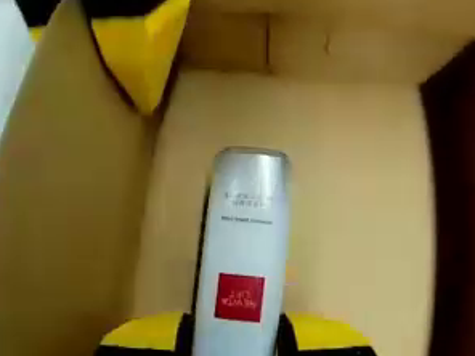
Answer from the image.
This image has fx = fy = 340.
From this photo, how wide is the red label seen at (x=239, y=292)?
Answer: 1.5 centimetres
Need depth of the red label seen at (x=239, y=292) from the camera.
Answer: 10.6 centimetres
